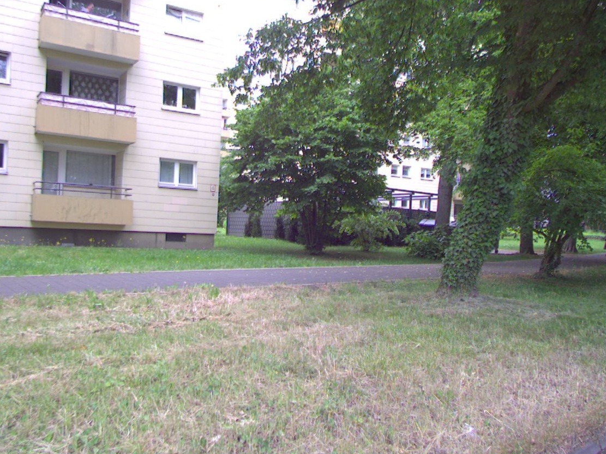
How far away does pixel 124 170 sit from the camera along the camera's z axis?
17880mm

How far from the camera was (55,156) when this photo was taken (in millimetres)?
17593

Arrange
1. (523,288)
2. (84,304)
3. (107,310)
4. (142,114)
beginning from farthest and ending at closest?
(142,114)
(523,288)
(84,304)
(107,310)

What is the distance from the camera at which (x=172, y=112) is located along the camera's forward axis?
18.8 metres

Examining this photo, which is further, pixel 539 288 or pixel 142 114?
pixel 142 114

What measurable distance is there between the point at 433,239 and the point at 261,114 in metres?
11.6

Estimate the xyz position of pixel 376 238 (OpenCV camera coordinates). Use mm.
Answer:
(3545, 567, 27167)

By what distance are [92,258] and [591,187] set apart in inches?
447

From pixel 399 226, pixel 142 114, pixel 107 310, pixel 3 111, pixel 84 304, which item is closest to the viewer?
pixel 107 310

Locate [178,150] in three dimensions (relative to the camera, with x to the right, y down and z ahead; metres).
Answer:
(-4.45, -2.63, 18.96)

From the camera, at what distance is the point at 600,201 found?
10.8 metres

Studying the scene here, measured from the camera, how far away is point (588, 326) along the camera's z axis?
7.08m

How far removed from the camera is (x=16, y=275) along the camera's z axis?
9240 mm

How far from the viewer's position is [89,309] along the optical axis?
258 inches

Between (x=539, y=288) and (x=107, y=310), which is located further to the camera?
(x=539, y=288)

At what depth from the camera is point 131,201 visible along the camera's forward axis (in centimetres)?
1730

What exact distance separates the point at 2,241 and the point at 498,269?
14.6 metres

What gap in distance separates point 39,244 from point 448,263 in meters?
11.9

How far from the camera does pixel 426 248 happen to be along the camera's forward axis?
66.4ft

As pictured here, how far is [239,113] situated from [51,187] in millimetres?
6789

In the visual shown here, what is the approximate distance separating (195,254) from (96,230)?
4.12 m

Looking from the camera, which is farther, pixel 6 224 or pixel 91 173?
pixel 91 173

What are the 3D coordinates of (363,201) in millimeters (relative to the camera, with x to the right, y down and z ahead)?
(1917, -795, 17792)
